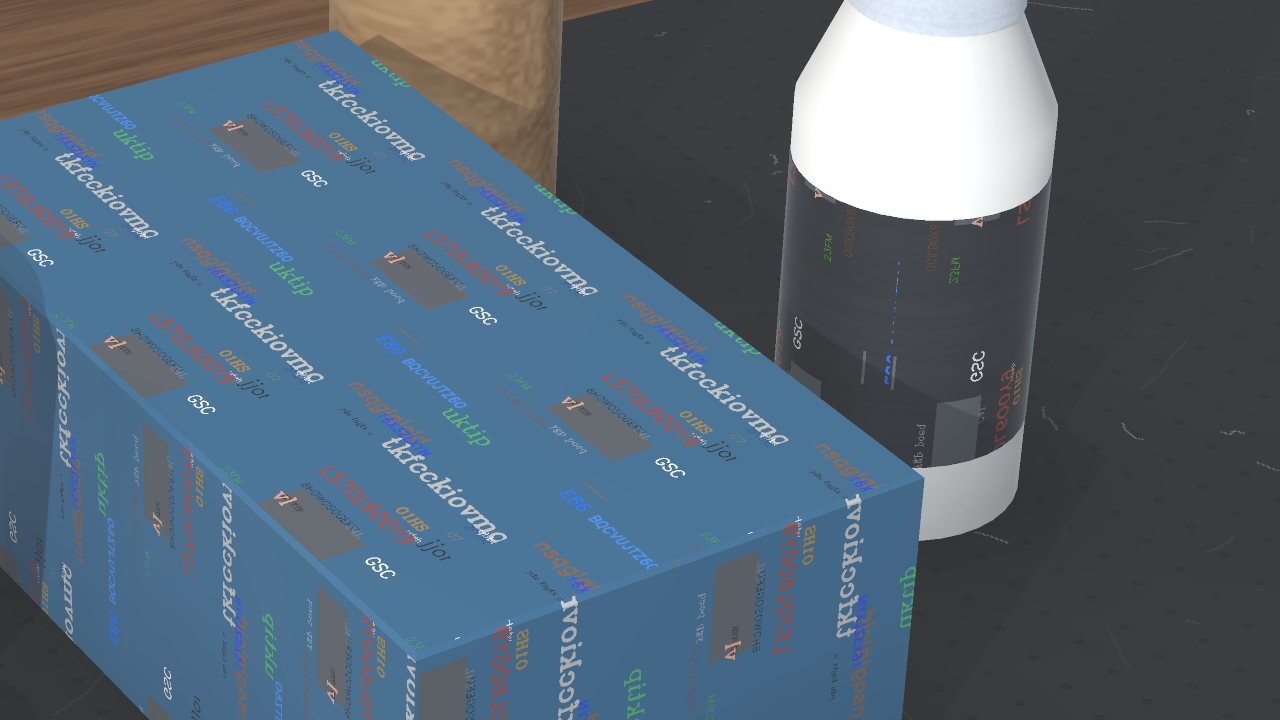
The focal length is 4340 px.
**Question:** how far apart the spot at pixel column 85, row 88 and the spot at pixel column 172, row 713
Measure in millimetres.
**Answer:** about 2013 millimeters

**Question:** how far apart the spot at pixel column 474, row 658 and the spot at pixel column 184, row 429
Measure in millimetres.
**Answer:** about 68 millimeters

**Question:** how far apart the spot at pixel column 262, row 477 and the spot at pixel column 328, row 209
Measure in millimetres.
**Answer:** about 80 millimeters

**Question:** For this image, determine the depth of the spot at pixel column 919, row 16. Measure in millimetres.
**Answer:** about 697 millimeters

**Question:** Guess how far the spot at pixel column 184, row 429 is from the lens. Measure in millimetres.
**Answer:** about 651 millimeters

